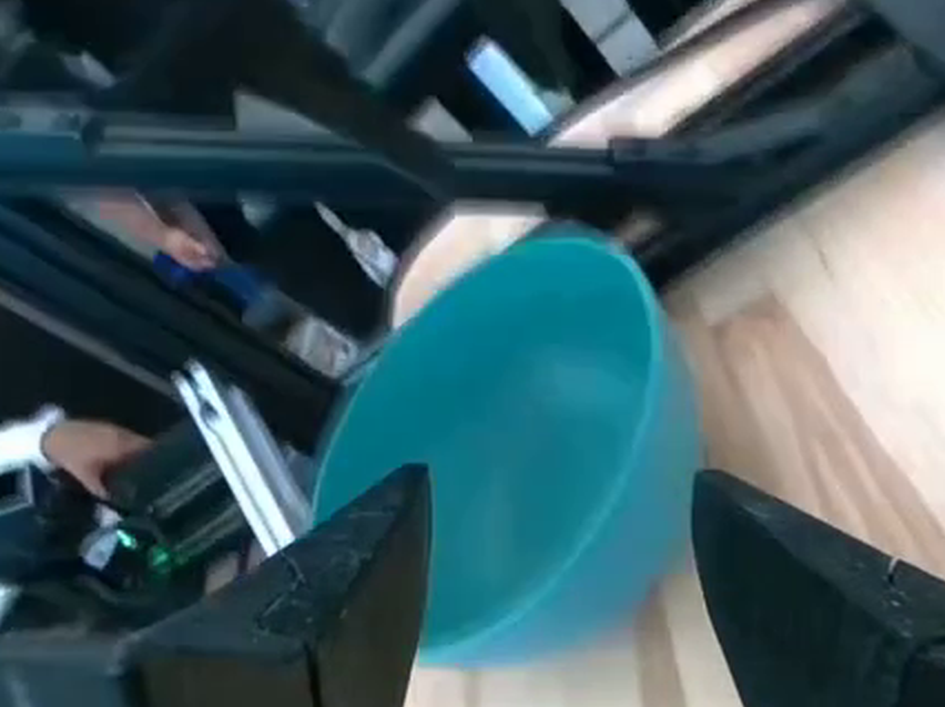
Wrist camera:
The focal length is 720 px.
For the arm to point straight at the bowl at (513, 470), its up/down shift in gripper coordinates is 7.9 centimetres down.
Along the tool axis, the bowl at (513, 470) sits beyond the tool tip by 15.7 centimetres.
